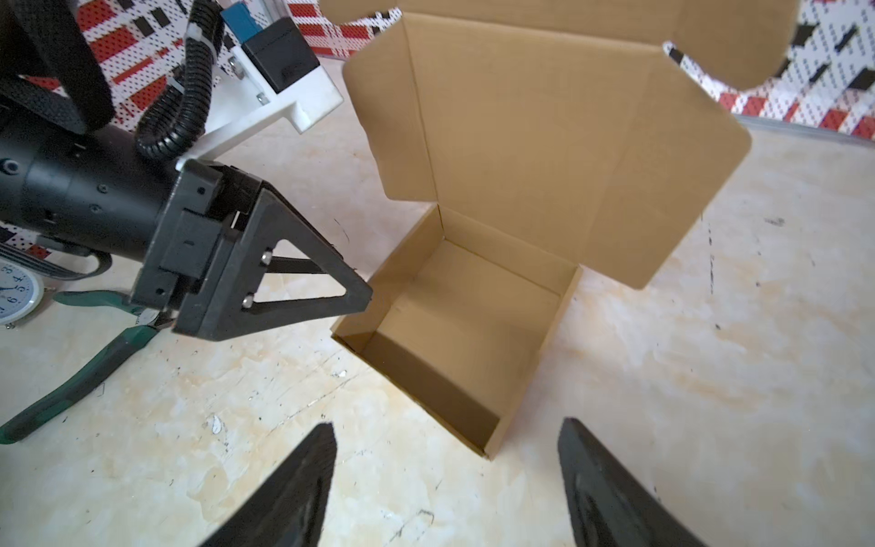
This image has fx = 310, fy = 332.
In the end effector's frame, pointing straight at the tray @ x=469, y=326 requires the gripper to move down.
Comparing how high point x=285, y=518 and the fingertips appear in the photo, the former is lower.
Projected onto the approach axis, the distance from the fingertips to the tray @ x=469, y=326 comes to 175 mm.
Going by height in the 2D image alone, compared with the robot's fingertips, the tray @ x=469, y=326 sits higher.
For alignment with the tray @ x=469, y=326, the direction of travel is right.
